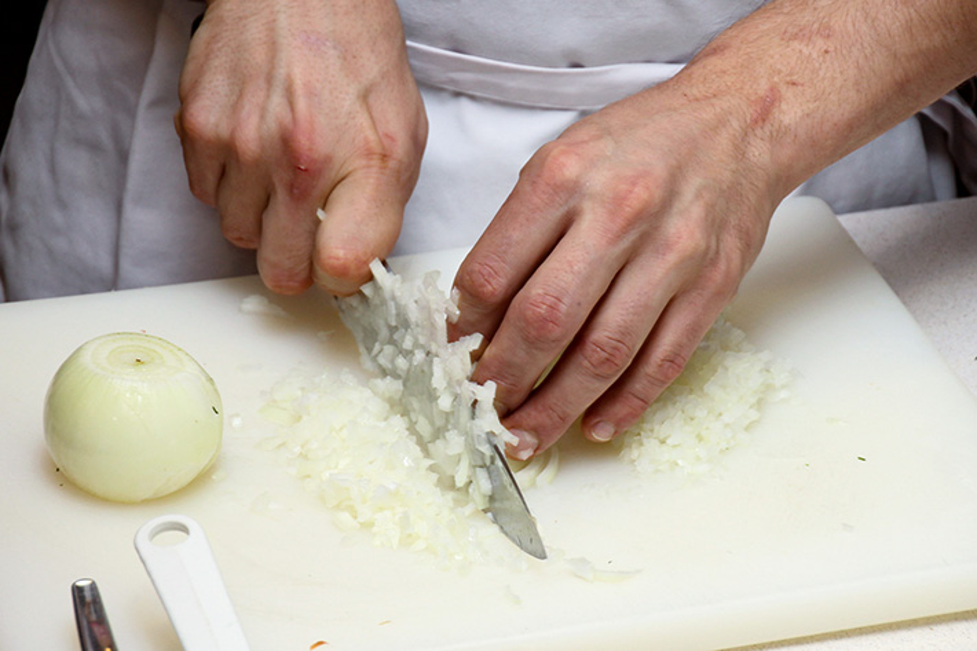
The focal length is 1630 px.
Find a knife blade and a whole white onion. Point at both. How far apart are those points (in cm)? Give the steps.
Knife blade: pixel (417, 365), depth ≈ 78.1 cm
Whole white onion: pixel (132, 417), depth ≈ 71.6 cm
Gap across the image ≈ 12.4 cm
Depth gap = 78.1 - 71.6 = 6.5 cm
Straight-line distance = √(gap across the image² + depth gap²) = √(12.4² + 6.5²) = 14.0 cm
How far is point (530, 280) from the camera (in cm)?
73.7
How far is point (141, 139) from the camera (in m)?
0.95
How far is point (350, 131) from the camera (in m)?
0.82
